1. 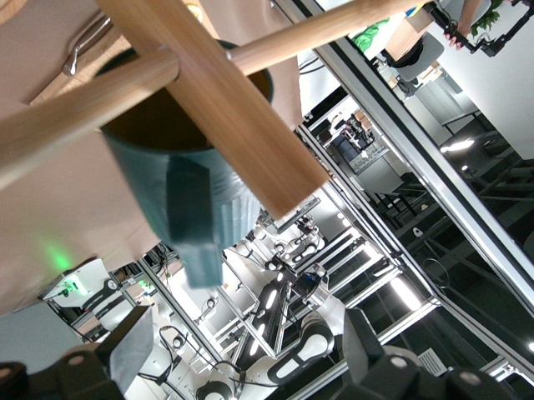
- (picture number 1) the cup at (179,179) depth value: 12.7cm
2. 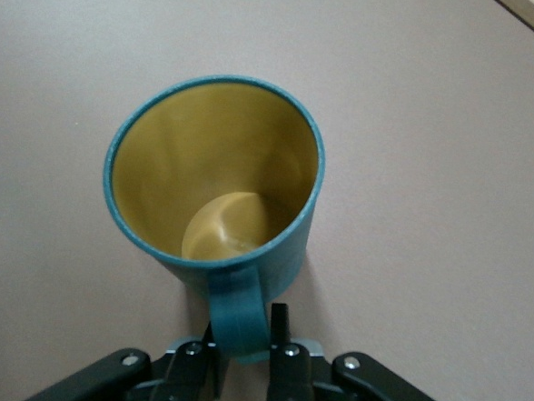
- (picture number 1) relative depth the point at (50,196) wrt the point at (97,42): 22.0cm
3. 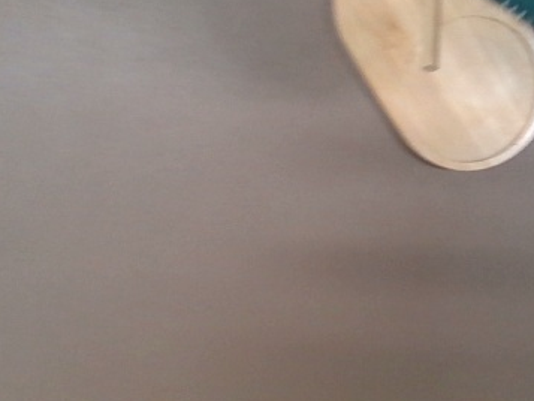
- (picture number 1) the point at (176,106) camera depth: 13.3cm
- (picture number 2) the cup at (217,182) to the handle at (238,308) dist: 10.6cm
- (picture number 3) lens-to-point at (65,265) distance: 51.9cm
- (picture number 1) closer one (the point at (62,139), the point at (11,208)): the point at (62,139)
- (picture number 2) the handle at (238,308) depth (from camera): 11.6cm
